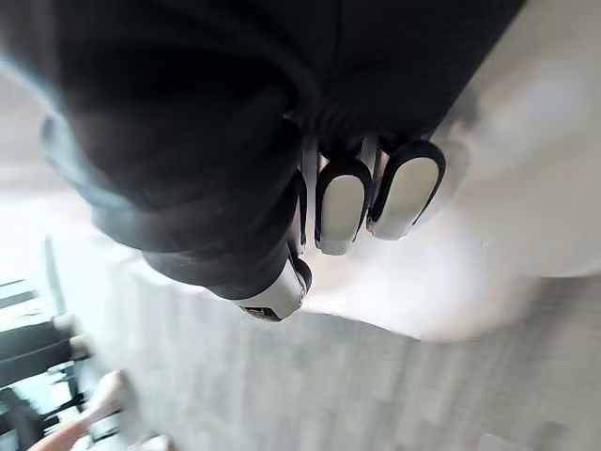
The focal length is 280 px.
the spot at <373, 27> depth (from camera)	6.0 cm.
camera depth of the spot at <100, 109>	4.2 cm.
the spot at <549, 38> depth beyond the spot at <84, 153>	4.9 cm.
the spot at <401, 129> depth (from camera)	8.0 cm.
